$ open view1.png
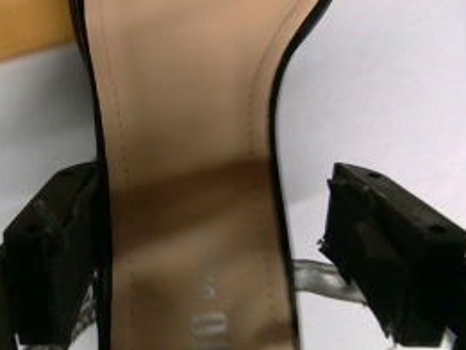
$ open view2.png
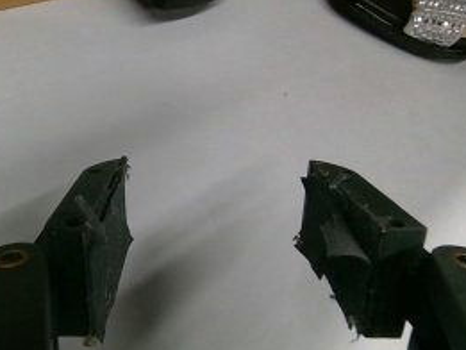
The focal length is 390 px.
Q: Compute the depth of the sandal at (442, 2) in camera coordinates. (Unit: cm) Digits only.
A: 22.7
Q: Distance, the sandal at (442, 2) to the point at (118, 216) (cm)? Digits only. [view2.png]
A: 22.2
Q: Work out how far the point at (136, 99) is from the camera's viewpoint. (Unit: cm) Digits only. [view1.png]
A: 9.1
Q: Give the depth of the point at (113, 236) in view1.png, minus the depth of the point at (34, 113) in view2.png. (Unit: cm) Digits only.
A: -4.5
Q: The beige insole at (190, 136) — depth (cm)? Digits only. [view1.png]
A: 9.5
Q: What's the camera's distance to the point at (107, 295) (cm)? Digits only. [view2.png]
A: 8.1
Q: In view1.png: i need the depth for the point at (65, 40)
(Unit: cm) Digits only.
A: 11.5
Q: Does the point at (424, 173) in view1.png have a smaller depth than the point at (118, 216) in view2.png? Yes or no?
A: No
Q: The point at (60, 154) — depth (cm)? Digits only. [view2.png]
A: 13.0
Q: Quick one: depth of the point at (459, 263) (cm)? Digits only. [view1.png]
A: 7.6
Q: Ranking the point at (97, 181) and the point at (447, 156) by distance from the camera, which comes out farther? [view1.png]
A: point at (447, 156)
